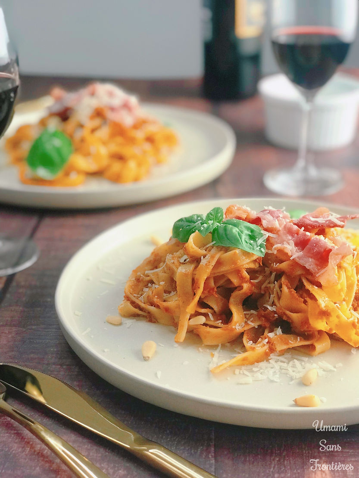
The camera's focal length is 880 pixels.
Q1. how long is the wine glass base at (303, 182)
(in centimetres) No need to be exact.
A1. 7 cm

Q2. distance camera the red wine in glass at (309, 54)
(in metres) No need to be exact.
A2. 0.75 m

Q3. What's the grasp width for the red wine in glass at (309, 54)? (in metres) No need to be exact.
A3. 0.06 m

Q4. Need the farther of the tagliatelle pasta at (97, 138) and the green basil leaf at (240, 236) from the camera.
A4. the tagliatelle pasta

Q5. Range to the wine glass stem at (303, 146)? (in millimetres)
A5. 823 mm

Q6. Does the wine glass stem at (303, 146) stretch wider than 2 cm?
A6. no

